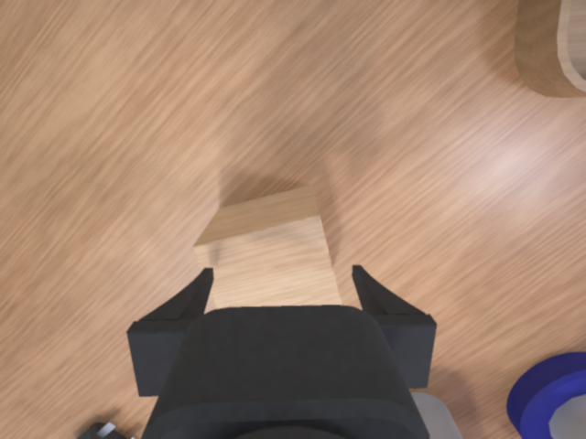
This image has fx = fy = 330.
**What's the distance from my viewpoint to the block @ (268, 252)? Give it in centimetres.**
15.5

**What's the distance from my viewpoint to the spot at (324, 121)? Give it in centimetres.**
19.4

**What's the distance from my viewpoint to the spot at (114, 387)? Give it in centimetres.**
25.8

**What's the distance from my viewpoint to the spot at (249, 81)? Give it in centimetres.**
18.7

**What's the distance from my viewpoint to the spot at (390, 74)? Give it in centimetres.**
18.6

